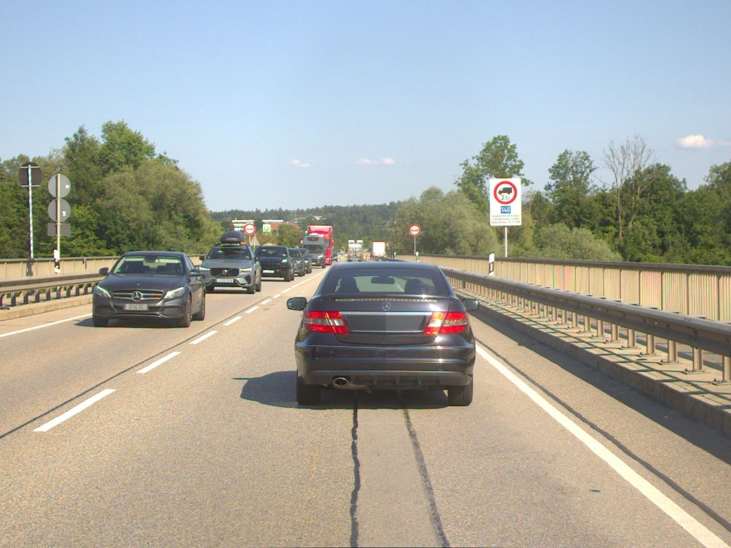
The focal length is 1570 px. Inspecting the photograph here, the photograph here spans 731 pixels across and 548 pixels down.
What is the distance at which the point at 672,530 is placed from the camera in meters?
8.43

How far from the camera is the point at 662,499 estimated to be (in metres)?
9.52

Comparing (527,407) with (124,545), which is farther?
(527,407)

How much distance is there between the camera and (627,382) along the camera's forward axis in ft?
57.7

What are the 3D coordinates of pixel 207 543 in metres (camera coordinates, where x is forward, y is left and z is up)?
(8.10, 0.81, -1.38)

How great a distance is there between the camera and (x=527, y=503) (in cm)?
934

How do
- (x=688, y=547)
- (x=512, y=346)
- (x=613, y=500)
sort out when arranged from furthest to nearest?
(x=512, y=346)
(x=613, y=500)
(x=688, y=547)

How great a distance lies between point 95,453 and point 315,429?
2207 millimetres

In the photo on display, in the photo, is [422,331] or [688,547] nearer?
[688,547]

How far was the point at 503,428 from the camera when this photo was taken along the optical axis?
1299 cm

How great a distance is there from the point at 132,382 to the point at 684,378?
5.95 meters

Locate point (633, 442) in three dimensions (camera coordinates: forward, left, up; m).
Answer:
(12.35, -2.11, -1.32)

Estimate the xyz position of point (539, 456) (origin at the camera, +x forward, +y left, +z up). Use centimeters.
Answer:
(1136, -126, -132)

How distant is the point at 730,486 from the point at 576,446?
2.01m

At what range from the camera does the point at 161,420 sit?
13619 mm

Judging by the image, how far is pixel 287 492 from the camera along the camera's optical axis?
9.74 metres

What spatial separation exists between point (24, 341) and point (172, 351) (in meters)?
3.08

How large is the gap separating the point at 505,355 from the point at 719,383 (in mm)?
6400

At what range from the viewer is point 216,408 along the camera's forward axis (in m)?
14.6

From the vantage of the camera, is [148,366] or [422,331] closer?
[422,331]

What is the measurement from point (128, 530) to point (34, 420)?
17.5ft

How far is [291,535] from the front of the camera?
8238 mm

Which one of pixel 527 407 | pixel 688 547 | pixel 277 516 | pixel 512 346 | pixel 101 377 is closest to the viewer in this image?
pixel 688 547
